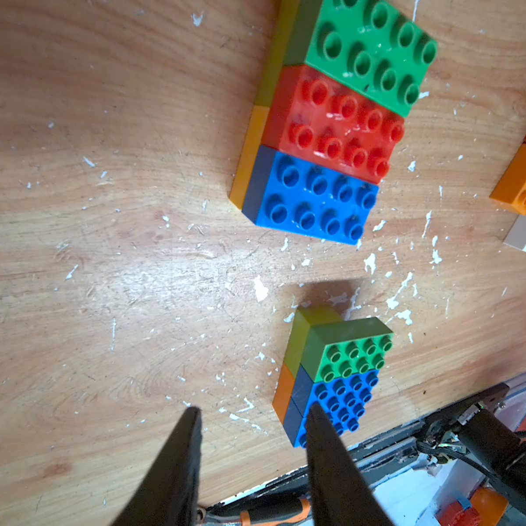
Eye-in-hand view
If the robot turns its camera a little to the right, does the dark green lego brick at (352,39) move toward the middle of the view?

yes

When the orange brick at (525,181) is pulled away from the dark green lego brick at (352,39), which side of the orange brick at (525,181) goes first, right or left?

right

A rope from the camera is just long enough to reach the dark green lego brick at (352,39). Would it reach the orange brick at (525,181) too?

no

